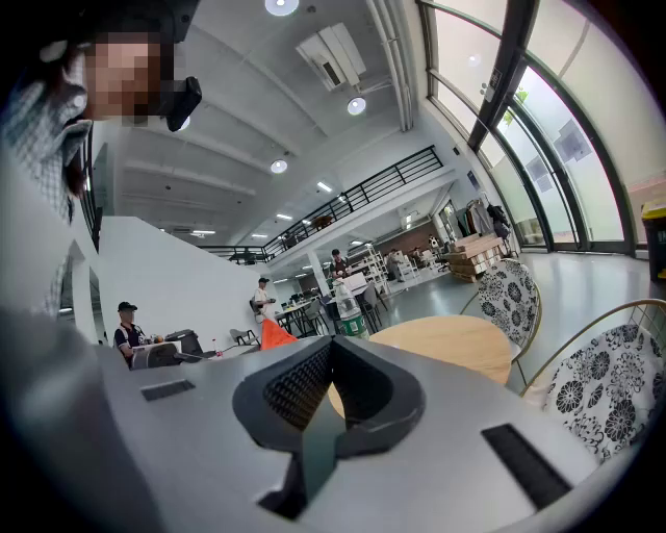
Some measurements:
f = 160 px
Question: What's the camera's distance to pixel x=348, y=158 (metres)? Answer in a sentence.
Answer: The camera's distance to pixel x=348, y=158 comes out to 4.43 m.

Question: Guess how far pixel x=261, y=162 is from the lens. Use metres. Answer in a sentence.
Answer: The camera sees pixel x=261, y=162 at a depth of 4.37 m.

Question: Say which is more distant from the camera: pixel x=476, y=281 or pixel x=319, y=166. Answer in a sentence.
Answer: Comparing pixel x=319, y=166 and pixel x=476, y=281, the more distant object is pixel x=319, y=166.

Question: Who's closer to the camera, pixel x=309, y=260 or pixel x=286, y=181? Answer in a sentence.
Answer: Looking at pixel x=309, y=260 and pixel x=286, y=181, the camera sits closer to pixel x=286, y=181.

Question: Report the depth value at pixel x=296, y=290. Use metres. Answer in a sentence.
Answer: The scene depth at pixel x=296, y=290 is 6.17 m.

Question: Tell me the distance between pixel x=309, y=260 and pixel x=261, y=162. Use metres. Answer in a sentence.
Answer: distance from pixel x=309, y=260 to pixel x=261, y=162 is roughly 3.80 m

